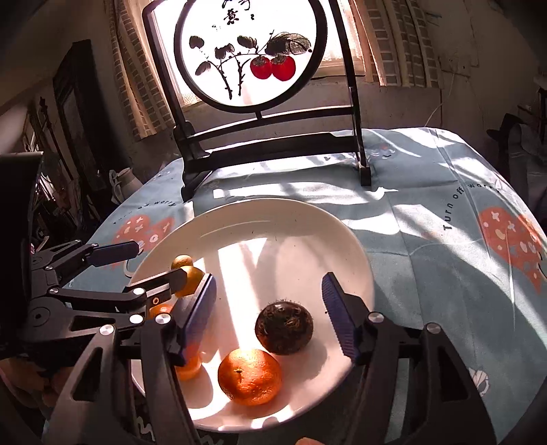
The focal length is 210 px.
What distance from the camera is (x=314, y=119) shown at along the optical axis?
868 millimetres

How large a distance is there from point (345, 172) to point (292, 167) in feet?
0.340

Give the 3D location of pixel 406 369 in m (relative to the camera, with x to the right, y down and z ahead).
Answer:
(0.101, 0.109, 0.103)

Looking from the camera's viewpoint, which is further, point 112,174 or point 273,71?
point 112,174

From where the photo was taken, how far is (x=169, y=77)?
1.057 ft

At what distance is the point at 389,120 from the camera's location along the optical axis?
774 mm

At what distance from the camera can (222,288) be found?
212 millimetres

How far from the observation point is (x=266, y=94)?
0.312 meters

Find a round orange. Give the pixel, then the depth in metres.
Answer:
(250, 377), 0.106 metres

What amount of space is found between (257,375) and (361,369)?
7.9 cm

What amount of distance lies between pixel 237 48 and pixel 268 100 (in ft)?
0.385

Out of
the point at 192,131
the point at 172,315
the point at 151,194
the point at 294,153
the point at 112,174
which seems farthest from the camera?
the point at 112,174

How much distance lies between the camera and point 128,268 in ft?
0.911

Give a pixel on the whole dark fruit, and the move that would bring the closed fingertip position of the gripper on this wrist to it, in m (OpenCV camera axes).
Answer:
[284, 327], offset (0.009, 0.040, 0.013)

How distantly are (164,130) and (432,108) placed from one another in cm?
147.2

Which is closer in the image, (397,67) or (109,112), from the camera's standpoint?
(397,67)

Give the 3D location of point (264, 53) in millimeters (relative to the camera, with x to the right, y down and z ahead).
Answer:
(-11, -274, 260)

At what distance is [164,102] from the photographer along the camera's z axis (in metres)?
0.889

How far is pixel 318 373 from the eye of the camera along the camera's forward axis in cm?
11.9
